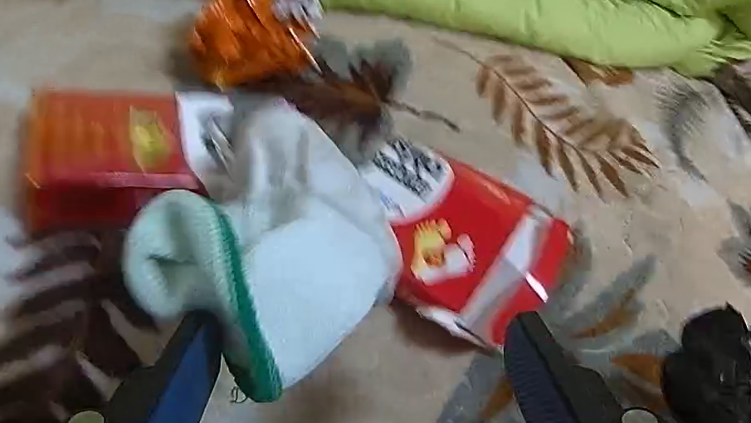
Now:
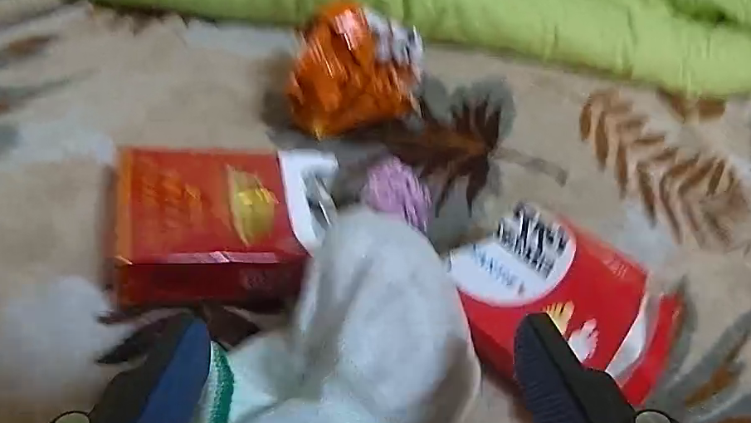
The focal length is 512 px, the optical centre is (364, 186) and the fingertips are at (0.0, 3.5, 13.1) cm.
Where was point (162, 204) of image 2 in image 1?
[70, 138]
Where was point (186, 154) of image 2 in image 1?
[93, 96]
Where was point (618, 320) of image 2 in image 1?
[495, 240]
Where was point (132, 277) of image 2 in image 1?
[40, 200]
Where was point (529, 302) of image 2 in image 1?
[408, 221]
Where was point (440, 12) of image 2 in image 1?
out of view
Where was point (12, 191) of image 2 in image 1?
out of view
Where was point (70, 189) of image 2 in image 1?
out of view
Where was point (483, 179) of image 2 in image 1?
[374, 125]
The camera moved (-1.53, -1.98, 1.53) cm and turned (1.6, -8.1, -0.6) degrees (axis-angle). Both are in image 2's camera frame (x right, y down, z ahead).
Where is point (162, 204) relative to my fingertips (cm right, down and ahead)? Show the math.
Match in image 1: (70, 138)
Lens distortion: too large to triangulate
Depth ~ 15.8 cm
Right of the camera ~ -6.6 cm
Down from the camera ~ 0.6 cm
Offset = (right, down, depth) - fingertips = (-6.6, 0.6, 15.8) - (0.0, 3.5, 13.1) = (-6.6, -2.9, 2.7) cm
Between the fingers? no
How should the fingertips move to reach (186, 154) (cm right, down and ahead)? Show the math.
Match in image 1: (93, 96)
Lens distortion: too large to triangulate
Depth ~ 17.9 cm
Right of the camera ~ -6.5 cm
Down from the camera ~ -1.2 cm
Offset = (right, down, depth) - fingertips = (-6.5, -1.2, 17.9) - (0.0, 3.5, 13.1) = (-6.5, -4.7, 4.8) cm
Between the fingers? no
